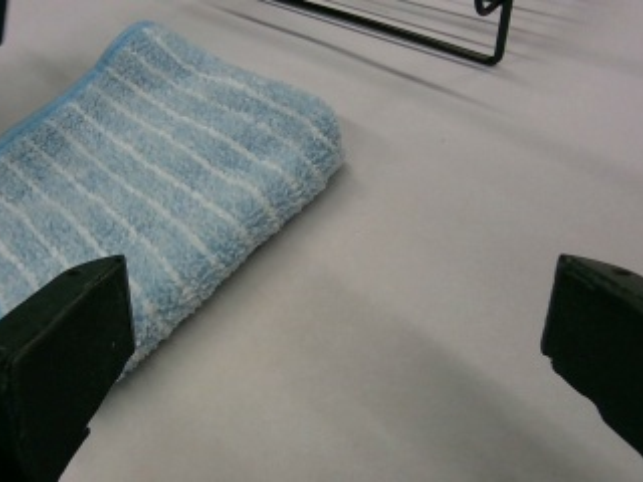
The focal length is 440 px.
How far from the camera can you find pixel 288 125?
17.8 centimetres

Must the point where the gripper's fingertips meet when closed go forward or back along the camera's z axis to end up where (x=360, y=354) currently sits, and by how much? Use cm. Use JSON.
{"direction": "forward", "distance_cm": 3.4}

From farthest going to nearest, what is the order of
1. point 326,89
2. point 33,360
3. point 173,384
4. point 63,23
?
point 63,23, point 326,89, point 173,384, point 33,360

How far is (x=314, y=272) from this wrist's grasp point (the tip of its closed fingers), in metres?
0.056

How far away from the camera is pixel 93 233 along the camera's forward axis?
17.3 centimetres

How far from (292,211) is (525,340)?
3.65 inches

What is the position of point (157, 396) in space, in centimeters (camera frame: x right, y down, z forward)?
(-5.7, 5.5, 14.9)

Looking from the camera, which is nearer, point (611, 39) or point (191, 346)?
point (191, 346)

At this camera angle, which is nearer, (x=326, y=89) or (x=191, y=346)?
(x=191, y=346)

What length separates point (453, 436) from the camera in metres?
0.128

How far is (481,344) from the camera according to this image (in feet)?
0.467

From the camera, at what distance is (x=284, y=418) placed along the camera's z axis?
139 millimetres

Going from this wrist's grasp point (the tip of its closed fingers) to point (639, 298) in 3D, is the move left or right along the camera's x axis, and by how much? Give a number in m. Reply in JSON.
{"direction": "right", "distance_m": 0.049}

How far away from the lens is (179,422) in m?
0.143

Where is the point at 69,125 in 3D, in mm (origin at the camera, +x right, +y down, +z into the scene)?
(-125, -57, 209)

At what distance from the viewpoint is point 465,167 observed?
0.605ft

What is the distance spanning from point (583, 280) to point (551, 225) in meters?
0.089

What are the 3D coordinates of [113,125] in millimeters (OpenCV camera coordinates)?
(-102, -57, 208)

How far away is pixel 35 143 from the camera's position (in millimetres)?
204

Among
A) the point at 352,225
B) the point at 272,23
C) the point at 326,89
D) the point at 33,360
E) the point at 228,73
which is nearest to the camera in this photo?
the point at 33,360

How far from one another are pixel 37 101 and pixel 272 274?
228 mm

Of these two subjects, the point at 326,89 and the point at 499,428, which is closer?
the point at 499,428

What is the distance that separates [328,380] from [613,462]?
80 mm

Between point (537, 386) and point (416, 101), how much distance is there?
0.138 m

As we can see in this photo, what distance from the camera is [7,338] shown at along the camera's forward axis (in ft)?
0.194

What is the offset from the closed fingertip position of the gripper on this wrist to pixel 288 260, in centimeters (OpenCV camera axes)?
(-1.6, 0.1, 6.0)

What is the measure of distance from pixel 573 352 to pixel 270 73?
214 millimetres
